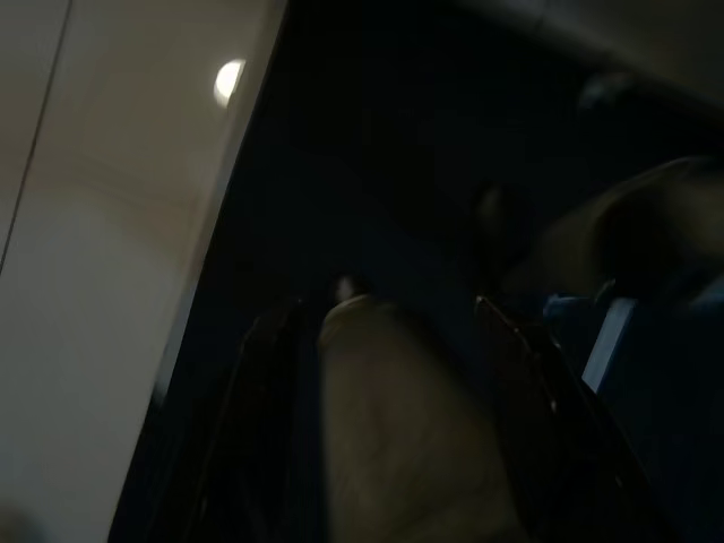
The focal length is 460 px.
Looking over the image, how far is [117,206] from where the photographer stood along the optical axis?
0.566 meters

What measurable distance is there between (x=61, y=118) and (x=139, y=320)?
10.34 inches

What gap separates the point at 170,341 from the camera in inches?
22.73

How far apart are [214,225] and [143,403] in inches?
9.70

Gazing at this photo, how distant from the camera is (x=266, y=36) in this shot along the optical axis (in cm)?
56.4

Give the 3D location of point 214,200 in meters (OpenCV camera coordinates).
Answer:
(-0.190, -0.084, 0.576)

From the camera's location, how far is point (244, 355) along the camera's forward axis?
83 mm

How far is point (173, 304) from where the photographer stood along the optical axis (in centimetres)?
57.7

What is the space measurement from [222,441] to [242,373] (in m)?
0.014

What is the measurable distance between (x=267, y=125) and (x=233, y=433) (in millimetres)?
558

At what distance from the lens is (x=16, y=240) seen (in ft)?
1.805

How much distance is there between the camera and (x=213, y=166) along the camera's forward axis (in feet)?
1.885

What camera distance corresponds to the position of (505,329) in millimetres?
91

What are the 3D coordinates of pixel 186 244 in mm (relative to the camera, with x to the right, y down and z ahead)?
(-226, -28, 576)

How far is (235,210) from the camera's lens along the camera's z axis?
1.911 ft

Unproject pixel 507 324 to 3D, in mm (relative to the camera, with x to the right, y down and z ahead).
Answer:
(29, 11, 92)
